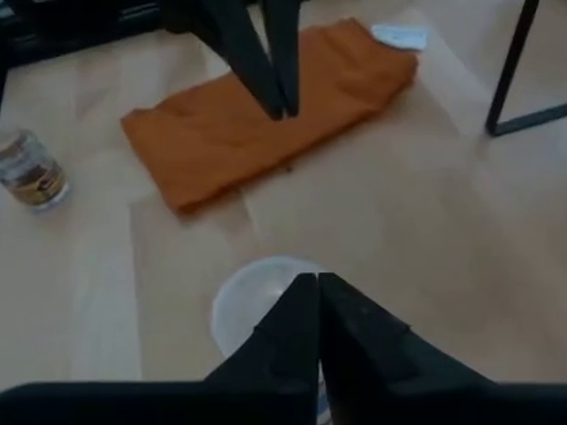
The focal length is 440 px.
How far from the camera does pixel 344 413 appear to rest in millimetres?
77

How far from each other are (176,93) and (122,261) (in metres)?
0.160

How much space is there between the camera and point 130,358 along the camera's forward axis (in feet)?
0.859

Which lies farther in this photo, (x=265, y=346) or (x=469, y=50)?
(x=469, y=50)

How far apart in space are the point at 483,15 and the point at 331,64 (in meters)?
0.167

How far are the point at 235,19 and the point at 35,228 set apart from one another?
251 millimetres

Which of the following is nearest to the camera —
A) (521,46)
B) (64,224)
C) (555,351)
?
(555,351)

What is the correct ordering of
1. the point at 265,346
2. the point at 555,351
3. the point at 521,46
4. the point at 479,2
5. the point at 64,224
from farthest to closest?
the point at 479,2 → the point at 64,224 → the point at 521,46 → the point at 555,351 → the point at 265,346

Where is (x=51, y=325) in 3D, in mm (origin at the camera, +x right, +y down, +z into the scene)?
(-151, 74, 279)

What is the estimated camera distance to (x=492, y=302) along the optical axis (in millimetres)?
260

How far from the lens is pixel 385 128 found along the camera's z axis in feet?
1.151

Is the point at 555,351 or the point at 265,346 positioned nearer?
the point at 265,346

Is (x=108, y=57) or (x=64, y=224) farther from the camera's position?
(x=108, y=57)

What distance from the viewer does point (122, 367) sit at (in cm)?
25.9

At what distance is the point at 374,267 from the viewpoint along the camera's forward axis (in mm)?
281

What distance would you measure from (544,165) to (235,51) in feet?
0.834

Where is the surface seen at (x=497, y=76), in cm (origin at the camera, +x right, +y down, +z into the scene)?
(18.1, -11.6, 37.3)

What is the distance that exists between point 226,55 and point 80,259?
0.674 feet

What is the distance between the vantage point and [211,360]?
25.6 centimetres

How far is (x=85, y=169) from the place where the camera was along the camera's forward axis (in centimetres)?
36.0

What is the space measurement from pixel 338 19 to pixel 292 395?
467 mm

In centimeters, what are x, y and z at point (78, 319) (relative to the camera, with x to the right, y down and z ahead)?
(-13.3, 6.9, 28.1)

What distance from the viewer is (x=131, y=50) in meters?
0.457
